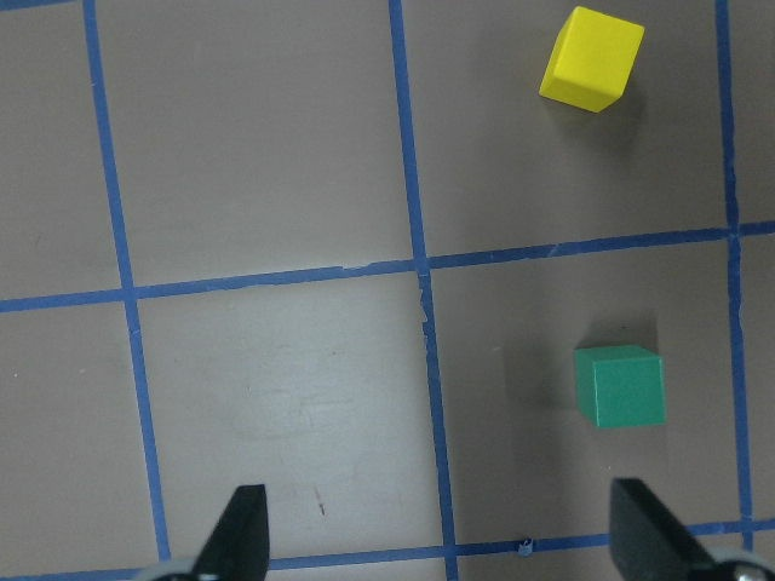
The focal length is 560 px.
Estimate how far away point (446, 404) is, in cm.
45.8
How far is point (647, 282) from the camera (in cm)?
44.2
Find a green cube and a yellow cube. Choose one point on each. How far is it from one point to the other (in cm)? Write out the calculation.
Green cube: pixel (620, 385), depth ~ 40.0 cm
Yellow cube: pixel (592, 58), depth ~ 38.2 cm
Offset in the image plane ~ 22.7 cm
Depth offset = 40.0 - 38.2 = 1.8 cm
Distance = sqrt(offset in the image plane**2 + depth offset**2) = sqrt(22.7**2 + 1.8**2) = 22.8 cm
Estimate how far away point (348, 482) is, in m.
0.47
